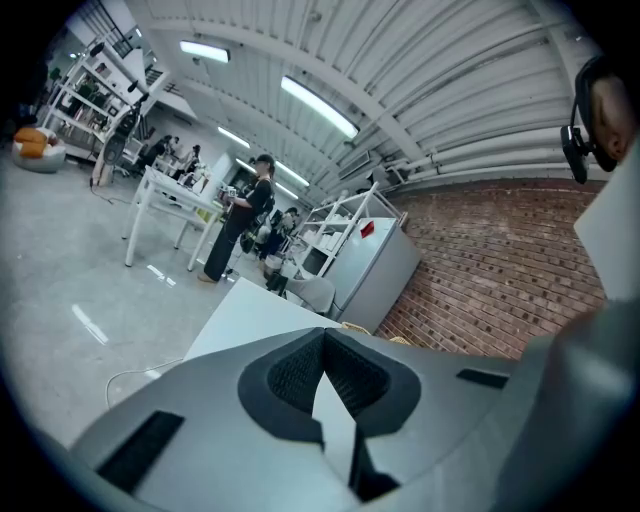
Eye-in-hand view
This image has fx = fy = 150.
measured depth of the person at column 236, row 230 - 5.1 feet
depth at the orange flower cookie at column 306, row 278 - Orange flower cookie not visible
